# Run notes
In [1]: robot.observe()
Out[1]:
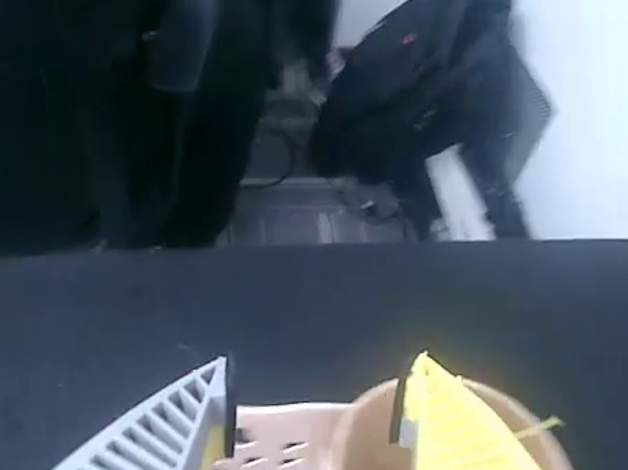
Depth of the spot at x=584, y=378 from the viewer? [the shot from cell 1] 0.466 m
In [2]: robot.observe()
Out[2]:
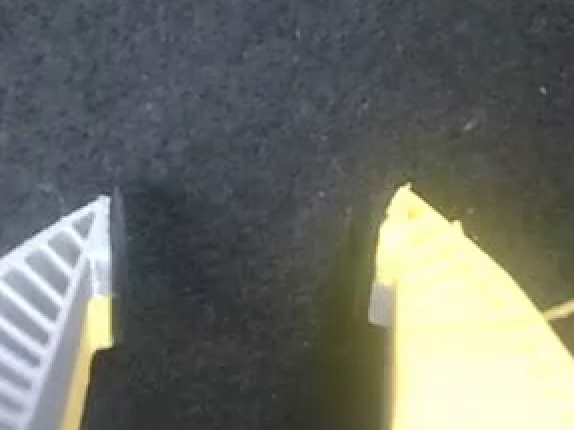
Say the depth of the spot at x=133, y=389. 0.151 m
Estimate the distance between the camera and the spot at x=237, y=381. 0.154 m
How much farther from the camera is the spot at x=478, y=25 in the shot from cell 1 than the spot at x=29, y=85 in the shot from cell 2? 0.800 m
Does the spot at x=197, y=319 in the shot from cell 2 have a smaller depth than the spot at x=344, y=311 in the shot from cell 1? yes
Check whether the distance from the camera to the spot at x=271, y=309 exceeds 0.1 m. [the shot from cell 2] yes
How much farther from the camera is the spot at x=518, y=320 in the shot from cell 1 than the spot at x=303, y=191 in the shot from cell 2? 0.357 m
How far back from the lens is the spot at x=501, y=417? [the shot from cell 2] 0.098 m
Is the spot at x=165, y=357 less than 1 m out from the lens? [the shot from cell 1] yes
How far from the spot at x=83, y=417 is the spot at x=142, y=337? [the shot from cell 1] 0.079 m
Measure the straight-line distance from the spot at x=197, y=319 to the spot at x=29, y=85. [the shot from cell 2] 0.048 m
